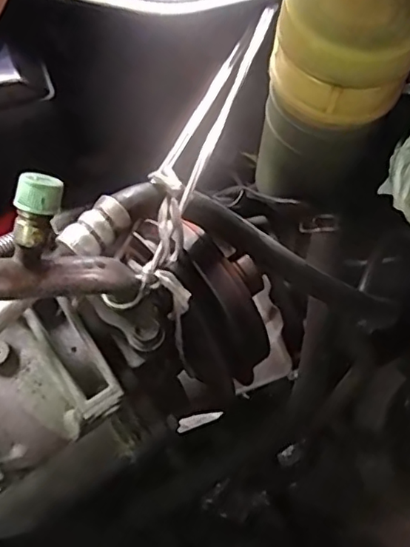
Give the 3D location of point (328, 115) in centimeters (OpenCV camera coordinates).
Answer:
(6.8, -8.8, 30.6)

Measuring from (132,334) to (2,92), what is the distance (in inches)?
8.13

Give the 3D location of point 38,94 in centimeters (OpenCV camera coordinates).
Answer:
(-11.5, -12.4, 38.4)

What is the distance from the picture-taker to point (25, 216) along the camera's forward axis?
20.2 cm

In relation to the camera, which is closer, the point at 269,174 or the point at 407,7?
the point at 407,7

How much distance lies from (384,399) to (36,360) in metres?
0.361

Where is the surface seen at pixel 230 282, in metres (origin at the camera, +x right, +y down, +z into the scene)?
(0.014, 0.005, 0.317)

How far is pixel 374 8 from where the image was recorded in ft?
0.921

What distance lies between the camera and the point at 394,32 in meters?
0.274

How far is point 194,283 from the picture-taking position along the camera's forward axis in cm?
30.7

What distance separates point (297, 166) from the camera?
37.2 cm

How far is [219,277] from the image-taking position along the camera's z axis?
31.5 centimetres

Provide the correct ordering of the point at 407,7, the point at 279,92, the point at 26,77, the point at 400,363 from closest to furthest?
1. the point at 407,7
2. the point at 279,92
3. the point at 26,77
4. the point at 400,363

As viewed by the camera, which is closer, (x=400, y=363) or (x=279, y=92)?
(x=279, y=92)

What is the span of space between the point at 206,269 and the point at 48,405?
107 mm

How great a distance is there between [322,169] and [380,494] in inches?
11.02

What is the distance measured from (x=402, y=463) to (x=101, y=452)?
26.0cm

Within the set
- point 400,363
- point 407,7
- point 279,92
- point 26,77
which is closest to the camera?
point 407,7

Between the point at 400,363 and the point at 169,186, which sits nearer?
the point at 169,186

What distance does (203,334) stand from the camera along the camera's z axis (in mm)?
308

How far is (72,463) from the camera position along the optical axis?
29.4cm

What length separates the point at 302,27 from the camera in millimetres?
286

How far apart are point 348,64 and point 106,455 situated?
0.239 meters
